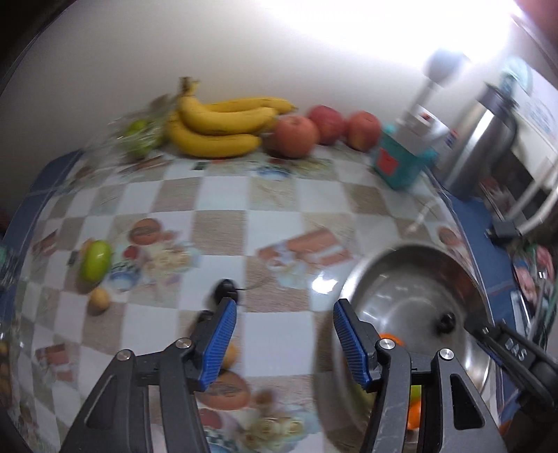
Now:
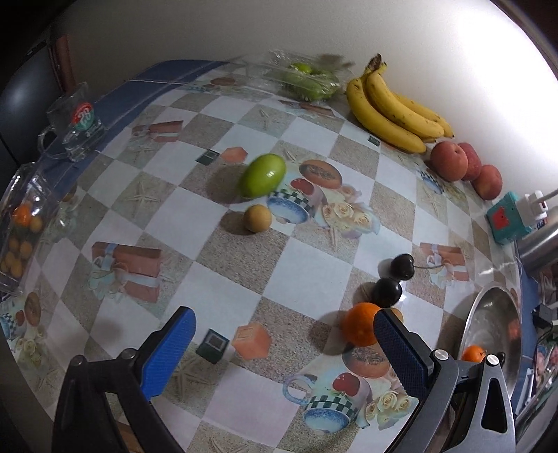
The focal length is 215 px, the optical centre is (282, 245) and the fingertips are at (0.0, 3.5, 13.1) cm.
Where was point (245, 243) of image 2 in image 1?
[102, 320]
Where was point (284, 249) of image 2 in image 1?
[125, 315]
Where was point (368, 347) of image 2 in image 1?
[216, 381]
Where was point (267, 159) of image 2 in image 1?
[91, 249]
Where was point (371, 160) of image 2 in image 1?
[193, 189]
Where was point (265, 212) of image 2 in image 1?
[100, 293]
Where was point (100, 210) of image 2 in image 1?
[31, 325]
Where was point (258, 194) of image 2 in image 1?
[98, 278]
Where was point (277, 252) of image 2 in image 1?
[121, 320]
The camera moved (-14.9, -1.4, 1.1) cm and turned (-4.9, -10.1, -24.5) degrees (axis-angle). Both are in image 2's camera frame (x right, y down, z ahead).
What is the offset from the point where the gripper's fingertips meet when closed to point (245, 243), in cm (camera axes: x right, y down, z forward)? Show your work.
Same point in image 1: (102, 320)
Lens distortion: too large to triangulate
Estimated depth ~ 19.0 cm
Right of the camera = (x - centre x) * depth / focal length = (245 - 282) * 19.0 / 215 = -3.3 cm
Down from the camera = (y - centre y) * depth / focal length = (243 - 245) * 19.0 / 215 = -0.2 cm
From the fingertips = (right, down, depth) - fingertips = (-3.3, -0.2, 19.0) - (0.0, 3.5, 13.1) = (-3.3, -3.7, 5.9) cm
If I closed now, would that point be between the fingertips? no
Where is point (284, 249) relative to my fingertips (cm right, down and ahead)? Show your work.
Same point in image 1: (125, 315)
Lens distortion: too large to triangulate
Estimated depth ~ 19.3 cm
Right of the camera = (x - centre x) * depth / focal length = (284 - 282) * 19.3 / 215 = 0.2 cm
Down from the camera = (y - centre y) * depth / focal length = (249 - 245) * 19.3 / 215 = 0.4 cm
From the fingertips = (right, down, depth) - fingertips = (0.2, 0.4, 19.3) - (0.0, 3.5, 13.1) = (0.2, -3.1, 6.2) cm
If I closed now, would that point be between the fingertips? no
